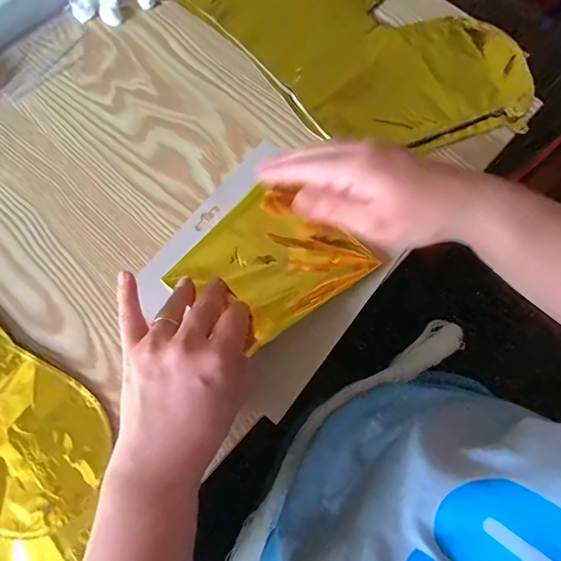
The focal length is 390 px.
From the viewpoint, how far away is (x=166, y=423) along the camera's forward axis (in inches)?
9.07

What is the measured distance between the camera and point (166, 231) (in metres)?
0.344

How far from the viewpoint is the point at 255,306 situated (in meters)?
0.316

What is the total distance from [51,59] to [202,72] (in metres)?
0.152

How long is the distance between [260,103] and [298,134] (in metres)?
0.051

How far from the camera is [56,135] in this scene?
1.216 feet

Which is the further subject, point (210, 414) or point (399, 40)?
point (399, 40)

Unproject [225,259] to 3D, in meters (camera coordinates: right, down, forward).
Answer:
(-0.046, -0.018, 0.329)

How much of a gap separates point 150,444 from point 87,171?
0.256m

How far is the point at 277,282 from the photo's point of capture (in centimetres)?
32.3

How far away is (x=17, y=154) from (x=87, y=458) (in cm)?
27.6

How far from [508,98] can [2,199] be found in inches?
18.94

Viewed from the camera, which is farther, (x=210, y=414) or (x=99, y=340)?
(x=99, y=340)

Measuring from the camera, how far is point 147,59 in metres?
0.395

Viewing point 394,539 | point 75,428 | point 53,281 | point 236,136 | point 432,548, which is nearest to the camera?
point 432,548

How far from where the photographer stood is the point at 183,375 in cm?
23.5

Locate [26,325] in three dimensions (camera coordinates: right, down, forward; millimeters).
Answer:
(-202, 36, 318)

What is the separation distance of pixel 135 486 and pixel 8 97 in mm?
378

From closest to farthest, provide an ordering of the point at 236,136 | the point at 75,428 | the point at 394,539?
the point at 394,539 < the point at 75,428 < the point at 236,136

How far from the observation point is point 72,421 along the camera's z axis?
0.973 feet

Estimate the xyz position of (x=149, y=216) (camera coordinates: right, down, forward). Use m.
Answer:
(-0.115, -0.056, 0.349)

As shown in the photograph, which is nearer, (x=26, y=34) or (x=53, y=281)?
(x=53, y=281)

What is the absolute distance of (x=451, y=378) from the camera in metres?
0.378
